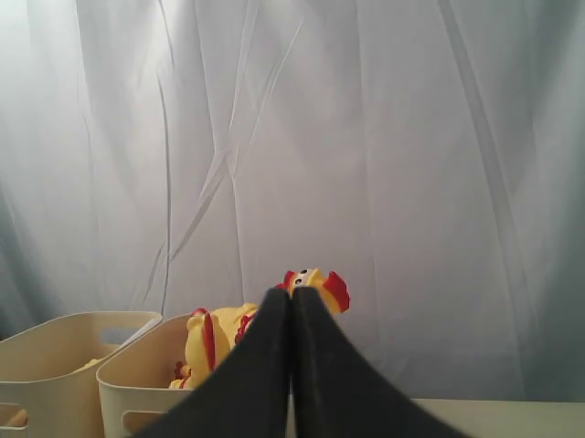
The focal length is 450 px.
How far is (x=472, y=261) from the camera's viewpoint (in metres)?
0.755

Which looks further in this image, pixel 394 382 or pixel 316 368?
pixel 394 382

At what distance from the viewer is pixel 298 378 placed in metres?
0.093

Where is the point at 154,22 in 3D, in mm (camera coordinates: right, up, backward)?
(-255, 332, -847)

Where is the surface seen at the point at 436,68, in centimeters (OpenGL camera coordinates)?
(24.0, 21.7, -74.9)

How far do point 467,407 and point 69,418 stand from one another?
20.20 inches

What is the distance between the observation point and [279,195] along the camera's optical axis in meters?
0.819

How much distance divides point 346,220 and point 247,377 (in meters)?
0.727

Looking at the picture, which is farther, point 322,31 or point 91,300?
point 91,300

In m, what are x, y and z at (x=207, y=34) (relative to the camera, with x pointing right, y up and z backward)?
(-0.152, 0.303, -0.826)

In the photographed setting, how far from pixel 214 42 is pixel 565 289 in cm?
72.9

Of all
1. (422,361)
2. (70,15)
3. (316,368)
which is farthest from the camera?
(70,15)

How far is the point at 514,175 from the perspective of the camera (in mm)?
733

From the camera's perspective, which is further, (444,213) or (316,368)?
(444,213)

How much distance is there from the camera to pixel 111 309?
0.926 metres

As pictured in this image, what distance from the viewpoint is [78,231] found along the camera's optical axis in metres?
0.927

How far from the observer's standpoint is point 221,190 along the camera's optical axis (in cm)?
84.3

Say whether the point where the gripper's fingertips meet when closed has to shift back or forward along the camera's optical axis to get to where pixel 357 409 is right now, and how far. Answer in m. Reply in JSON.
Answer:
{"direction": "back", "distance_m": 0.055}

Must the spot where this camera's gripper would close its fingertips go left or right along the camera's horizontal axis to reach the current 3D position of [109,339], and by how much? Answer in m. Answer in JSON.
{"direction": "left", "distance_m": 0.289}

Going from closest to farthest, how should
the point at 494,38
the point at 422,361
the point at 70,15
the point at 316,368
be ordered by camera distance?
1. the point at 316,368
2. the point at 494,38
3. the point at 422,361
4. the point at 70,15

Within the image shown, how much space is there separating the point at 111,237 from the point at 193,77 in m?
0.359

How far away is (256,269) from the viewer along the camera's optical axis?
84.2 cm

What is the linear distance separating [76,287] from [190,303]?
259 mm

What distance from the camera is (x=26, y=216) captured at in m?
0.951

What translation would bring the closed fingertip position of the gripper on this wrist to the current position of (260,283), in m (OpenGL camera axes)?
(-0.057, -0.125, -0.722)

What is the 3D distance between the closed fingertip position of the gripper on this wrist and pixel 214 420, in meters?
0.058

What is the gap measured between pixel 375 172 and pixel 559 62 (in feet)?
1.082
